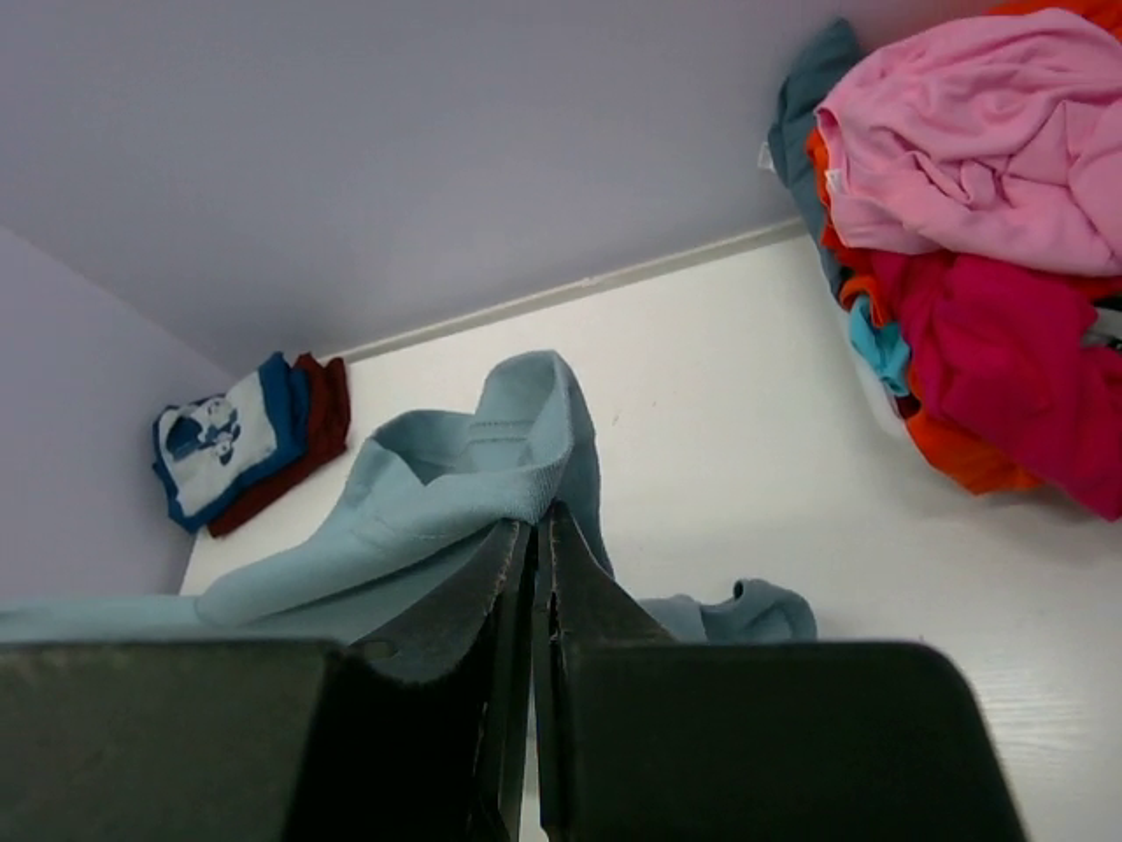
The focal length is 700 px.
With pixel x increasing to the right, is the blue cloth at (882,346)'s x-coordinate minus the image centre's x positive or negative?

Positive

What sign is the blue cloth at (882,346)'s horizontal offset from centre if rightward counts as positive, negative or positive?

Positive

